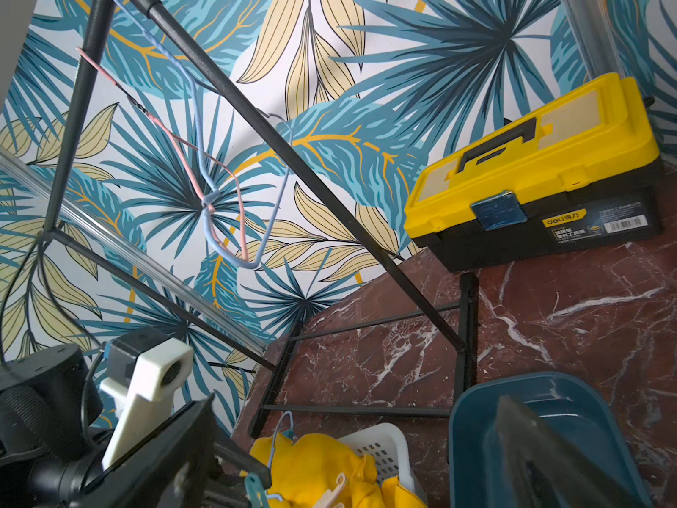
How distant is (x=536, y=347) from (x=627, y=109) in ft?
0.984

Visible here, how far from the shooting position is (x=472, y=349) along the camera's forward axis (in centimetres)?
45.3

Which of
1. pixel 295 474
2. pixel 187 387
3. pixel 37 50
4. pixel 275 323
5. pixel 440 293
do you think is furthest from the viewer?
pixel 275 323

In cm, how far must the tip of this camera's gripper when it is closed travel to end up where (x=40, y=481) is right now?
30.1

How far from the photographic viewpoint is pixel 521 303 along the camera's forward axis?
1.484ft

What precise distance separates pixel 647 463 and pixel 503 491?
0.139 metres

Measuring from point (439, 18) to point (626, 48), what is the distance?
31.0 cm

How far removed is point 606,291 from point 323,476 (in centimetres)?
43.7

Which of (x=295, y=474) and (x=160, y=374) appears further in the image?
(x=295, y=474)

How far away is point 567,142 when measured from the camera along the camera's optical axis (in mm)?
345

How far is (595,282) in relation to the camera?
38.9 cm

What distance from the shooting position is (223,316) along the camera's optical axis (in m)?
1.068

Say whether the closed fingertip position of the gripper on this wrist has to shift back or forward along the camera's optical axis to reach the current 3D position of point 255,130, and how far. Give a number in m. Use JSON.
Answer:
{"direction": "forward", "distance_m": 0.215}

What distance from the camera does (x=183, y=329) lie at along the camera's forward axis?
3.192 feet

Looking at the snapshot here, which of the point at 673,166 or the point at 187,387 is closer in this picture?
the point at 673,166

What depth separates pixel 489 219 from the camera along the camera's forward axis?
44.8 cm

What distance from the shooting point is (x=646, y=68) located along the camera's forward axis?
1.366 ft

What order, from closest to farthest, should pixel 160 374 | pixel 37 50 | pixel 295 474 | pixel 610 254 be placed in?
pixel 160 374
pixel 295 474
pixel 610 254
pixel 37 50

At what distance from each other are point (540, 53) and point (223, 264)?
94.8 cm

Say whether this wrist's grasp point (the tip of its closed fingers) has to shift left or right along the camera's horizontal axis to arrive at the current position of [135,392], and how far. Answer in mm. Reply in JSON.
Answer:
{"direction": "left", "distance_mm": 146}

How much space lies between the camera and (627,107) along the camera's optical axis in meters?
0.313

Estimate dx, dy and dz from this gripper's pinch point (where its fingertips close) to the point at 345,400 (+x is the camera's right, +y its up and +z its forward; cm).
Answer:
(0.9, -23.8, 51.2)

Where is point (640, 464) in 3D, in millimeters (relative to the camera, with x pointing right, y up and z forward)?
(291, -188, 259)

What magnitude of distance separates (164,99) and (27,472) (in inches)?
27.41

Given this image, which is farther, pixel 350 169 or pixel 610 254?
pixel 350 169

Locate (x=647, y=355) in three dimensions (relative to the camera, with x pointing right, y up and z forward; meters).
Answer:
(0.349, -0.107, 0.303)

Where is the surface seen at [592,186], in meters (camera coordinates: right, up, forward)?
(0.329, 0.081, 0.348)
